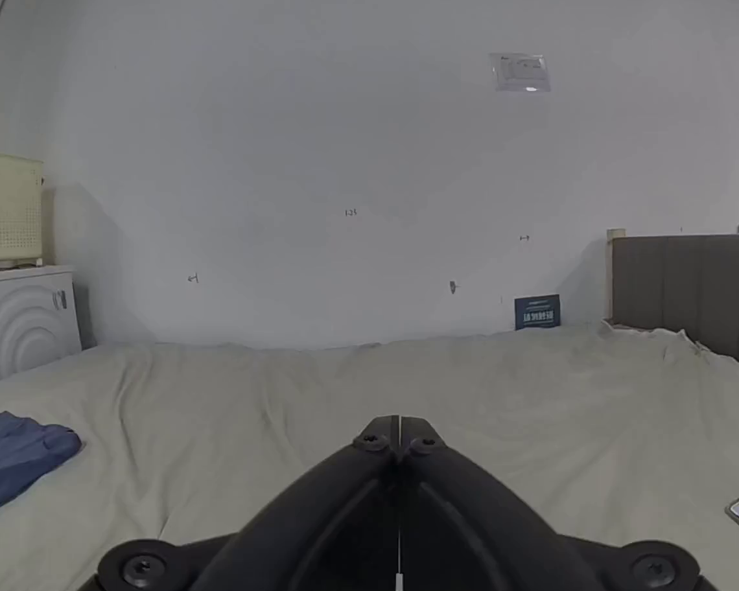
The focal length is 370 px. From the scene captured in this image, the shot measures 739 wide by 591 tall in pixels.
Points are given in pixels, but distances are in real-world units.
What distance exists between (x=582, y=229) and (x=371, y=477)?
54.18 inches

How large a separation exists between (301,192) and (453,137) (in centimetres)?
57.5

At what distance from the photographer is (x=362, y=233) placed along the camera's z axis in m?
1.26

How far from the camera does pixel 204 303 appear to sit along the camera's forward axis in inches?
53.00

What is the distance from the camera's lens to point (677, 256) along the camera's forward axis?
72.9cm

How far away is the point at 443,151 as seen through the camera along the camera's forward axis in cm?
119.8

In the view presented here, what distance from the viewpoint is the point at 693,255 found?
0.66 metres

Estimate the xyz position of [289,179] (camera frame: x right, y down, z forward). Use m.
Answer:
(-0.292, -0.412, 1.260)

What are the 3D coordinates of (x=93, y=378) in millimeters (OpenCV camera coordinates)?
(-792, 256, 859)

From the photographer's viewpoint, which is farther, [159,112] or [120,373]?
[159,112]

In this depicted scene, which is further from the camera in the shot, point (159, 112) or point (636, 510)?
point (159, 112)

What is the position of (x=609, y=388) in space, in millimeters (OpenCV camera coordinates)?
(468, 197, 617)

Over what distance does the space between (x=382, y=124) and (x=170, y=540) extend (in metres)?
1.27

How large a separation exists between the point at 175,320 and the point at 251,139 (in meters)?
0.77

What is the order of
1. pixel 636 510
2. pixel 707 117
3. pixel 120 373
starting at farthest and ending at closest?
pixel 707 117
pixel 120 373
pixel 636 510

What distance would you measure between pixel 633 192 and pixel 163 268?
188.4 centimetres

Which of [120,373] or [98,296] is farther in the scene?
[98,296]

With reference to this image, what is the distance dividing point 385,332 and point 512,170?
2.412 feet

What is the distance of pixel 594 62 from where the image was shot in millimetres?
1079

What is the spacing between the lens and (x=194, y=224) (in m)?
1.31

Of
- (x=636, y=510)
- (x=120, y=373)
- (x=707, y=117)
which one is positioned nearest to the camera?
(x=636, y=510)

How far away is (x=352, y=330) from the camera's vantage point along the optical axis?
4.275 feet

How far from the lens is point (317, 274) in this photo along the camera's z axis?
1.29 metres
